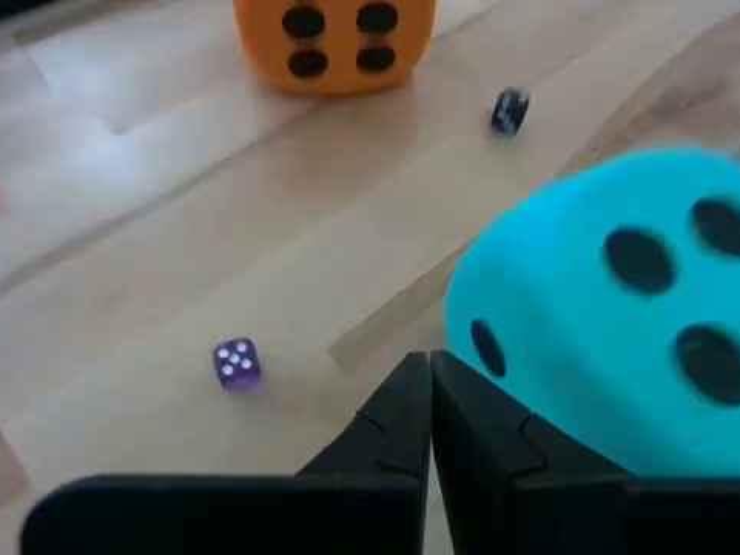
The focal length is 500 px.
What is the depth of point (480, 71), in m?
0.248
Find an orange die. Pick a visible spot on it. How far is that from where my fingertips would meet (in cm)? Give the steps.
Where the fingertips would meet: pixel (431, 369), depth ≈ 11.0 cm
Orange die: pixel (327, 47), depth ≈ 20.5 cm
Ahead = object depth - fingertip depth = 20.5 - 11.0 = 9.5 cm
Right of the fingertips ≈ -3.4 cm
Down from the fingertips ≈ -11.6 cm
Distance = sqrt(ahead^2 + right^2 + down^2) = sqrt(9.5^2 + (-3.4)^2 + (-11.6)^2) = 15.4 cm
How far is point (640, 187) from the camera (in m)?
0.118
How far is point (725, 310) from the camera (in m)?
0.104
